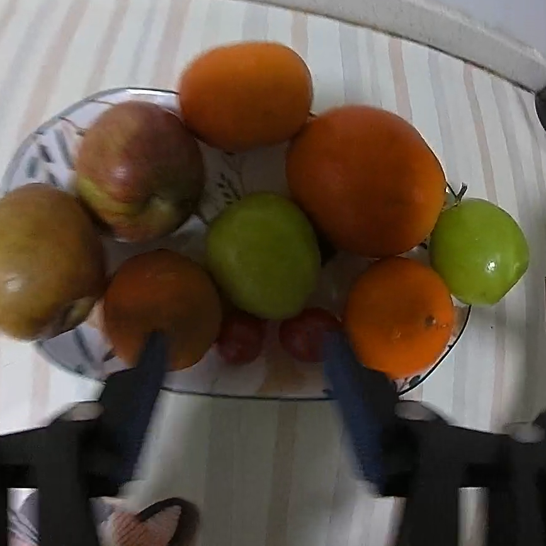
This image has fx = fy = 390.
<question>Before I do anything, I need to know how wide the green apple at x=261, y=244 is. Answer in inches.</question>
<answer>1.9 inches</answer>
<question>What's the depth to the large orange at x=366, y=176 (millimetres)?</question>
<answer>154 millimetres</answer>
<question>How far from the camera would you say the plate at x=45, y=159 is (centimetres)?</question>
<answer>18.5 centimetres</answer>
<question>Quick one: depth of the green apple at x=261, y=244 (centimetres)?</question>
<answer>15.9 centimetres</answer>
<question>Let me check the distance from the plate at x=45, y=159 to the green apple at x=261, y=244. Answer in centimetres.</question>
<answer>12.6 centimetres</answer>
